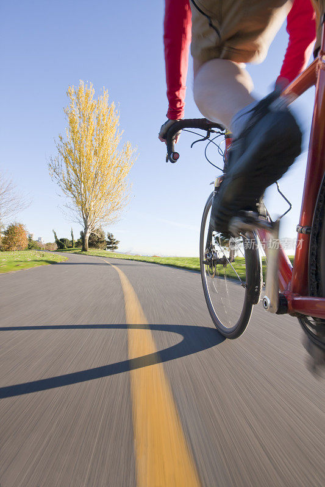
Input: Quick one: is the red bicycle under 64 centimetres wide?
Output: yep
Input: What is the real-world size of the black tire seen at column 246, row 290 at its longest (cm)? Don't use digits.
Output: sixty centimetres
